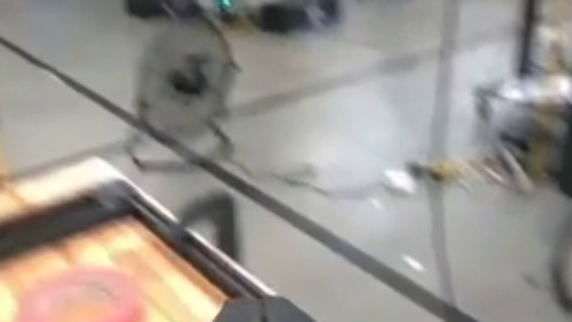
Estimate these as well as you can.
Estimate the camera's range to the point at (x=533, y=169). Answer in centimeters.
281

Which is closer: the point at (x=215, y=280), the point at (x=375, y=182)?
point at (x=215, y=280)

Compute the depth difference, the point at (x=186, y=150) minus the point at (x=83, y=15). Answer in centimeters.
-250

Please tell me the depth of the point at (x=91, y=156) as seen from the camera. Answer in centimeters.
310

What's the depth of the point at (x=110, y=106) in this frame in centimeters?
371

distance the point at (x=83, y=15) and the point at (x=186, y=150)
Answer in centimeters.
302

